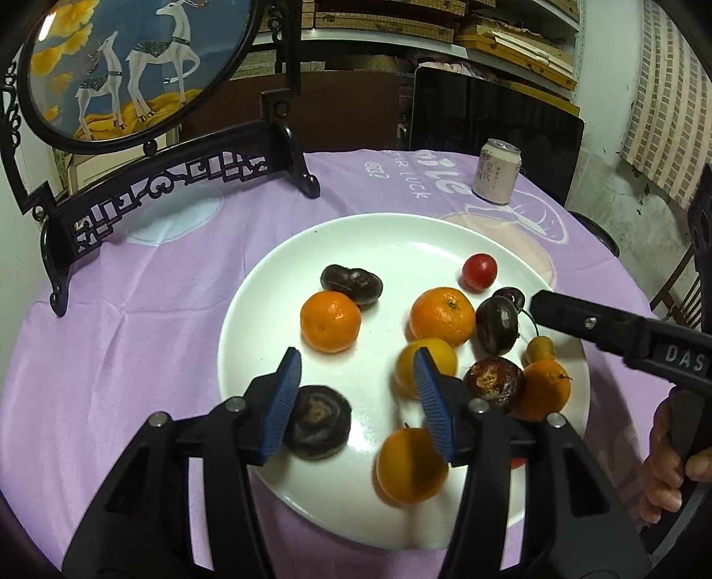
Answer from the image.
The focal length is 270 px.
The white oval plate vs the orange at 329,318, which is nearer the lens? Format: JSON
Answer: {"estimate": "orange"}
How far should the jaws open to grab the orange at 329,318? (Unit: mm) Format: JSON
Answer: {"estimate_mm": 36}
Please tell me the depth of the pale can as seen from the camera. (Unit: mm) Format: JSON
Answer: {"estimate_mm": 318}
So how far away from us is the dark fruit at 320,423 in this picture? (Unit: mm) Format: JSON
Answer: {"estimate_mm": 121}
